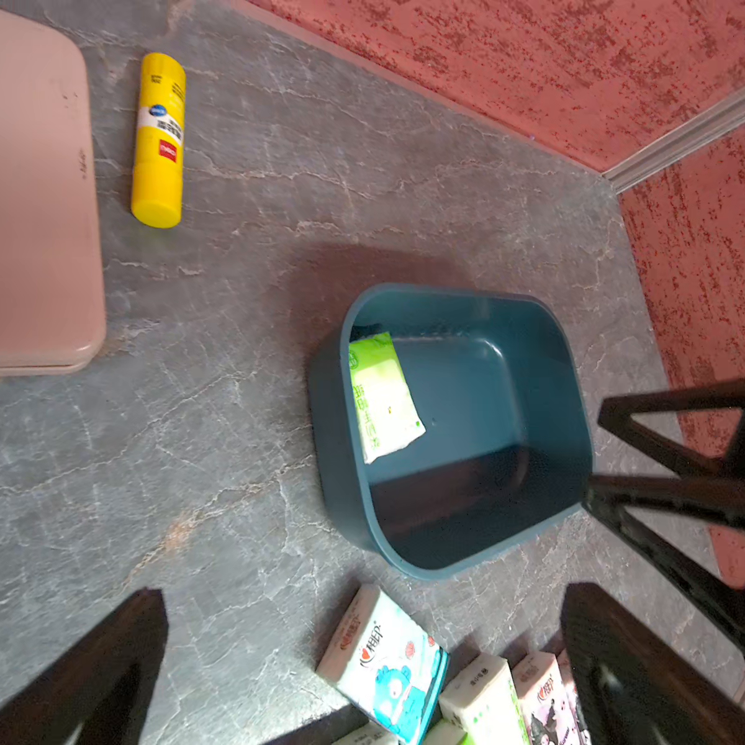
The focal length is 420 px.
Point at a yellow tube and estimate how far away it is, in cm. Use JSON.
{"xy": [156, 192], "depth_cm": 23.1}
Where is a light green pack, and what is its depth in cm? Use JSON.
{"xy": [388, 420], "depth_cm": 27.5}
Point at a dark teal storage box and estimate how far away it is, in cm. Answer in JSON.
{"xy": [488, 479], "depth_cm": 36.3}
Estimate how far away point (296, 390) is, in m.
0.28
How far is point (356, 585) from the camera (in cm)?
27.5
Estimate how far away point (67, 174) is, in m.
0.20
